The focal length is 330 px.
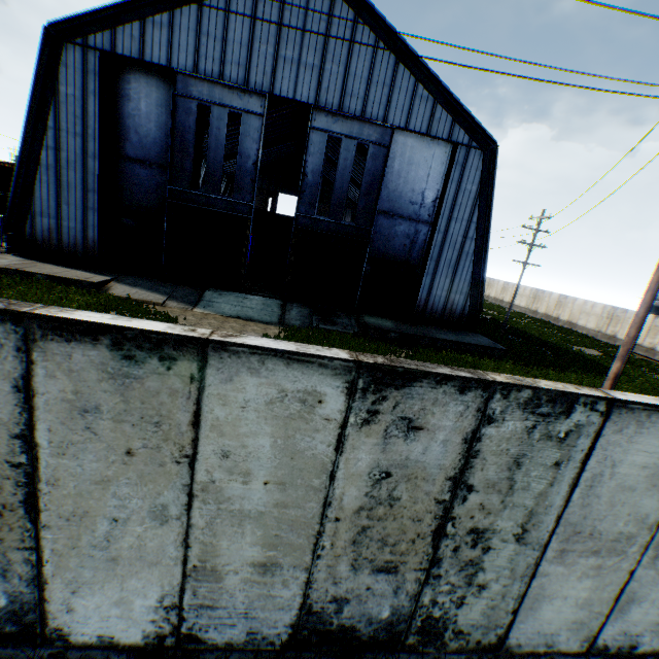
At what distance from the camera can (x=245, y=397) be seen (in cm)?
270

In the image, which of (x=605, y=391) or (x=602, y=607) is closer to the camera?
(x=605, y=391)

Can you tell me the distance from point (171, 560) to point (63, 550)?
0.92 metres

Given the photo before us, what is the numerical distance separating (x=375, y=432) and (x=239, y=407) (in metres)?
1.20

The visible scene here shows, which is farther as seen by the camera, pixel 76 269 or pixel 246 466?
pixel 76 269

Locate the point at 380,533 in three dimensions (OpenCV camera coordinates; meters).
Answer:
(0.50, 2.01, 3.25)

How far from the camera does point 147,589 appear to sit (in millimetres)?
3154

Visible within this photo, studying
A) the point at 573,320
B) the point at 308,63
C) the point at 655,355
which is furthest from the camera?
the point at 573,320

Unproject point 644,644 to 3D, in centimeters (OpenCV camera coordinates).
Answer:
(399, 399, 418)

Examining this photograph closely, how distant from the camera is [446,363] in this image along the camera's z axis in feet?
49.5

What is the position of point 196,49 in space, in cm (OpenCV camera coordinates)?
(-661, -1387, 1634)

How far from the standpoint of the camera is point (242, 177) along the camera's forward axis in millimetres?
18016

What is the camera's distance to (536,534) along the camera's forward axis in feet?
11.4

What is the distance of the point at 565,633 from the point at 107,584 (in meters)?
5.17

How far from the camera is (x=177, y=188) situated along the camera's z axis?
1783 centimetres

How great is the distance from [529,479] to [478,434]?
2.69 ft

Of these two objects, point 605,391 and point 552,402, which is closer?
point 552,402

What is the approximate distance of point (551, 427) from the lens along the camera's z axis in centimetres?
309

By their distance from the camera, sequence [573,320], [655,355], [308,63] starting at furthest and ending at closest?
[573,320] → [655,355] → [308,63]

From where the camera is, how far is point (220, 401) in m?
2.68

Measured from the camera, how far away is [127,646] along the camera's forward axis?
333cm

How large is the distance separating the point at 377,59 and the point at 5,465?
21.7 m

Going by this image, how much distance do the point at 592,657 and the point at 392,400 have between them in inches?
184
